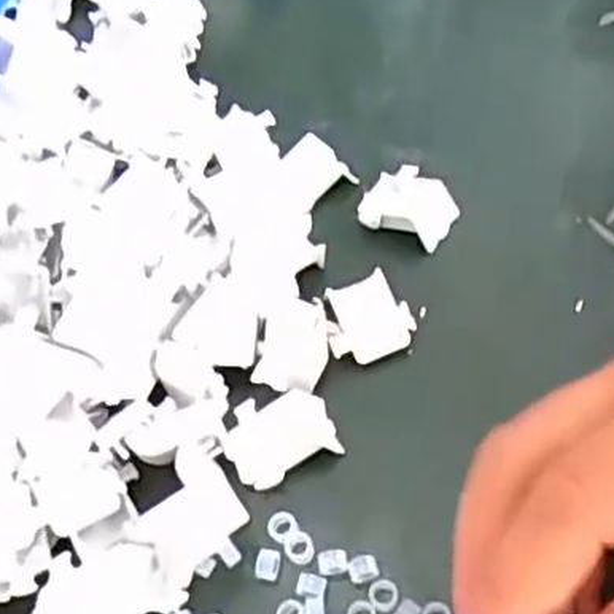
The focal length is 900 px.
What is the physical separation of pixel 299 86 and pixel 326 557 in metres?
0.204

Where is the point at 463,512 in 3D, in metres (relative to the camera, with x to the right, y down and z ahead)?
(0.038, 0.050, 0.215)

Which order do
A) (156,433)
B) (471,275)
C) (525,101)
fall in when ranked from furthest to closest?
(525,101) → (471,275) → (156,433)

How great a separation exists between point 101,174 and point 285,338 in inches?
3.64

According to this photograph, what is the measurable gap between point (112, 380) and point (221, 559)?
66 millimetres

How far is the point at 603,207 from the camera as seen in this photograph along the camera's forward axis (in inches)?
13.02

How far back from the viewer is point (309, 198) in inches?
13.61

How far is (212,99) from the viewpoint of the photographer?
367mm

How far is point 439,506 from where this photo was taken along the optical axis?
28.0 centimetres

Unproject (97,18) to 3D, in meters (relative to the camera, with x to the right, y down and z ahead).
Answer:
(-0.092, -0.129, 0.419)

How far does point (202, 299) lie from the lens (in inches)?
12.14

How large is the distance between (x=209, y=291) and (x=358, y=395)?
0.202 ft

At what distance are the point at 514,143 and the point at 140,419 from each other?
17.7 centimetres

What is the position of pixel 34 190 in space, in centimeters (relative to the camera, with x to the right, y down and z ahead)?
(-9.7, -4.2, 33.7)

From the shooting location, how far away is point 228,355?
30.8 centimetres

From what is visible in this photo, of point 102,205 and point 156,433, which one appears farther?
point 102,205

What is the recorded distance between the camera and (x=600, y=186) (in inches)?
13.17

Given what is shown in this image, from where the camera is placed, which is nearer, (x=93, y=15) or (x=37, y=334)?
(x=37, y=334)

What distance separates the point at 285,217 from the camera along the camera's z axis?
13.13 inches

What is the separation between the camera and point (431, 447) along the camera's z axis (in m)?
0.294

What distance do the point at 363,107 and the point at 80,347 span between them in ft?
0.515

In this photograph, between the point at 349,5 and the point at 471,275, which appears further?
the point at 349,5

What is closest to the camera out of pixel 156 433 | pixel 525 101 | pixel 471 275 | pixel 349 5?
pixel 156 433
